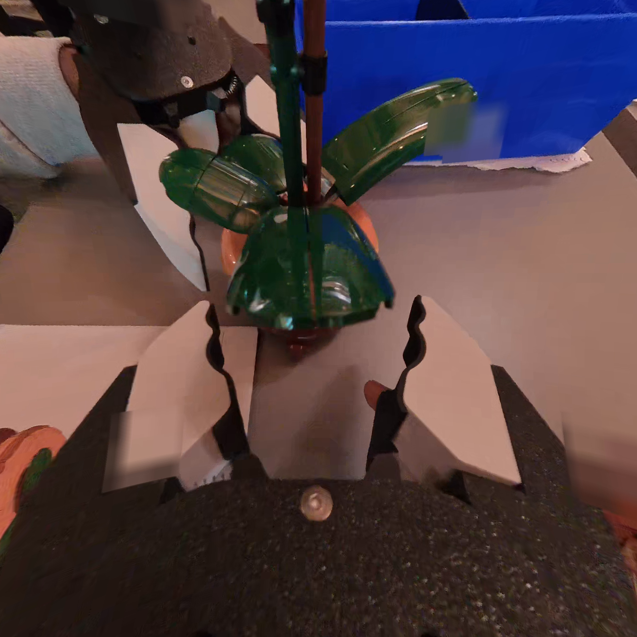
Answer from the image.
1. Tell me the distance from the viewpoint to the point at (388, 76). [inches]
7.3 inches.
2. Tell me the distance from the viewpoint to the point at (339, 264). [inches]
3.1 inches.
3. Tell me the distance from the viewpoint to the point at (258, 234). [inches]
3.6 inches.
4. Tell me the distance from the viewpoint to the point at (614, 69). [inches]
7.6 inches.
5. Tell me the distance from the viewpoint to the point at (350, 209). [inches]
5.4 inches.
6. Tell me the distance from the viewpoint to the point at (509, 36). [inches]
6.7 inches.
